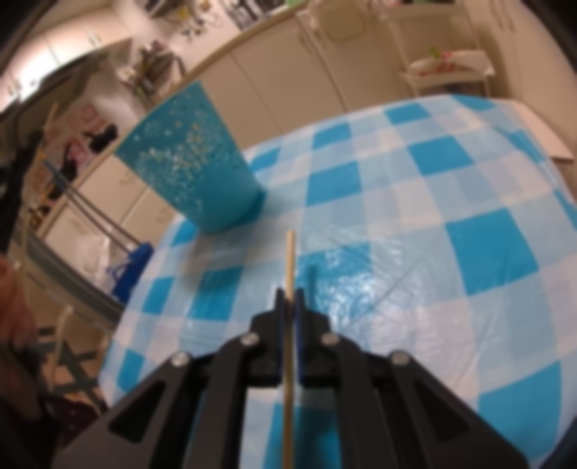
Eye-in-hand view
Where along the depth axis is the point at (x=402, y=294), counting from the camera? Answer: About 0.114 meters.
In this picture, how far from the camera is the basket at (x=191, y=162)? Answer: Maybe 0.196 meters.
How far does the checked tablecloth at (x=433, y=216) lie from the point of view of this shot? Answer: Roughly 0.135 meters.
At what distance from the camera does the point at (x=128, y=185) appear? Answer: The point at (x=128, y=185) sits about 1.026 meters away.
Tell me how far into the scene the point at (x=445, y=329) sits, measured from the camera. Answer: Looks like 0.087 meters.
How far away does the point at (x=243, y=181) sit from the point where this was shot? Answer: 0.250 meters or so.
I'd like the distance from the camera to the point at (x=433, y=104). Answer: Somewhere near 0.224 meters.
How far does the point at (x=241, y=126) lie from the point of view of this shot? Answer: Approximately 1.147 meters.
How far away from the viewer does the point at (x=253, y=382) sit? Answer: The camera is 0.063 meters from the point at (x=253, y=382).
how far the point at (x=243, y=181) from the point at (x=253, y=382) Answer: Somewhere around 0.222 meters.
